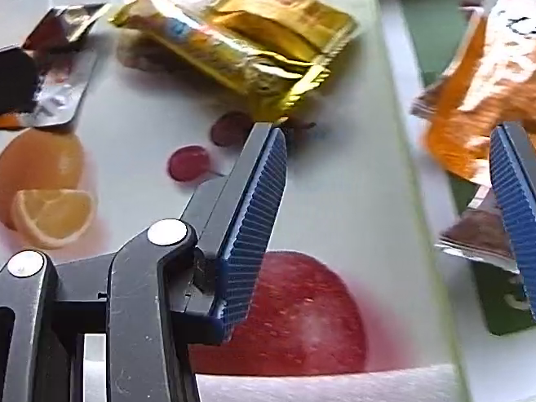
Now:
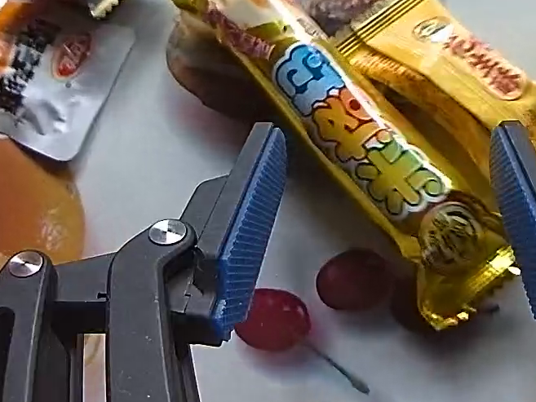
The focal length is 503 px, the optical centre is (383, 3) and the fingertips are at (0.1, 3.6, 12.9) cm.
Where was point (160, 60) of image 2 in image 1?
[113, 59]
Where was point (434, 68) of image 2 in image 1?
[250, 6]
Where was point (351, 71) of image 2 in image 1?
[207, 20]
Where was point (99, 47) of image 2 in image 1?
[77, 63]
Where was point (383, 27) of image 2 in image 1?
[227, 0]
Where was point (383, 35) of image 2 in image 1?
[227, 4]
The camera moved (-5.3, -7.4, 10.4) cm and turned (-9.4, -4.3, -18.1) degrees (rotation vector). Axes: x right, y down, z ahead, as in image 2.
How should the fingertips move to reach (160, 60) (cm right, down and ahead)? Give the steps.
Match in image 1: (113, 59)
Lens distortion: noticeable, but triangulation still works here
Corrected for the turn = (113, 59) rotated by (9.4, 4.3, 18.1) degrees = (166, -101)
Shift in y = -101 - 60 = -161 px
Pixels from centre = -101 - 3 = -104 px
Depth = (focal length * move down - pixels from centre * move ahead) / shift = (503 * (-7.4) - (-104) * 10.4) / (-161) = (-3722.2 - (-1081.6)) / (-161) = -2640.6 / (-161) = 16.4 cm
Right of the camera ≈ -7.8 cm
Down from the camera ≈ 2.0 cm
Offset = (right, down, depth) - fingertips = (-7.8, 2.0, 16.4) - (0.1, 3.6, 12.9) = (-7.9, -1.6, 3.5) cm
Between the fingers? no
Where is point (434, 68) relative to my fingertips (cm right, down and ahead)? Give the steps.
Match in image 1: (250, 6)
Lens distortion: small
Corrected for the turn = (250, 6) rotated by (9.4, 4.3, 18.1) degrees = (306, -111)
Shift in y = -111 - 68 = -179 px
Pixels from centre = -111 - 3 = -114 px
Depth = (focal length * move down - pixels from centre * move ahead) / shift = (503 * (-7.4) - (-114) * 10.4) / (-179) = (-3722.2 - (-1185.6)) / (-179) = -2536.6 / (-179) = 14.2 cm
Right of the camera = (x - centre x) * depth / focal length = (434 - 383) * 14.2 / 503 = 1.4 cm
Down from the camera = (y - centre y) * depth / focal length = (68 - 3) * 14.2 / 503 = 1.8 cm
Offset = (right, down, depth) - fingertips = (1.4, 1.8, 14.2) - (0.1, 3.6, 12.9) = (1.3, -1.8, 1.3) cm
Between the fingers? no
